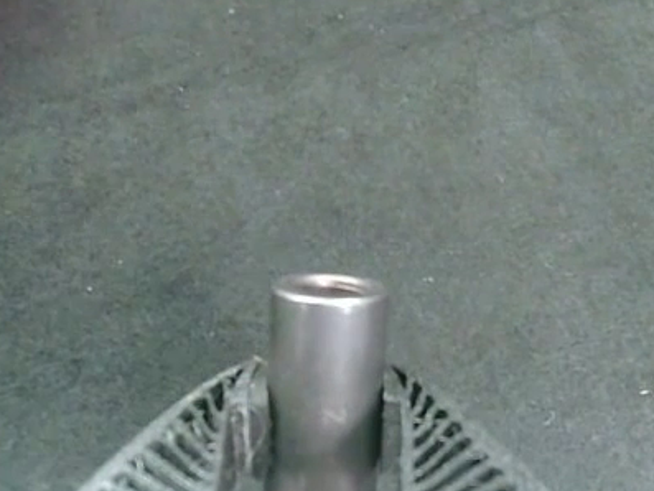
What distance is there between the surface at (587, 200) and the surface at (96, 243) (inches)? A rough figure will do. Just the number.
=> 5
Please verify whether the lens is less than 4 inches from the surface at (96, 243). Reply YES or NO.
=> NO
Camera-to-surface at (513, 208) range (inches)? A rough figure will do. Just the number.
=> 8
